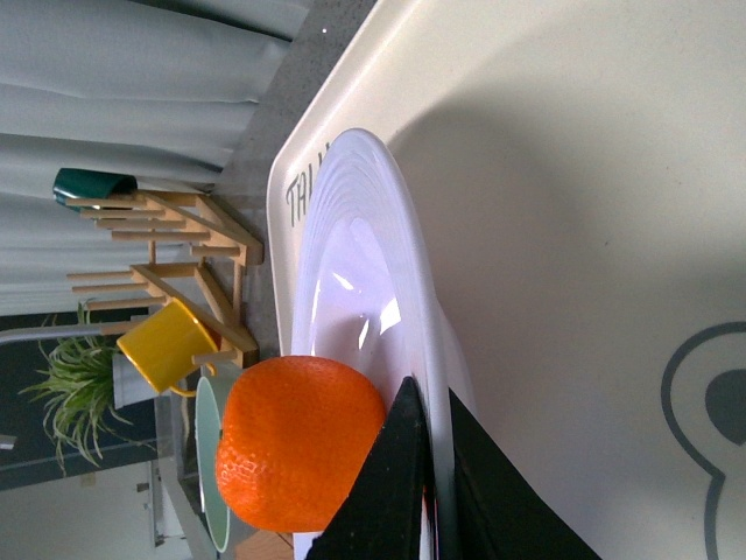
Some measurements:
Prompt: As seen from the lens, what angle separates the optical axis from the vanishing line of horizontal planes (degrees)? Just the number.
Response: 28

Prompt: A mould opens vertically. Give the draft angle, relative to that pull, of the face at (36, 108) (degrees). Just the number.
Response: 4

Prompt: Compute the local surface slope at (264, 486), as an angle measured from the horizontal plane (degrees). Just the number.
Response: 57

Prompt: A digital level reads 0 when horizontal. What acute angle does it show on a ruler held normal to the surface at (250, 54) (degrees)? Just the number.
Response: 4

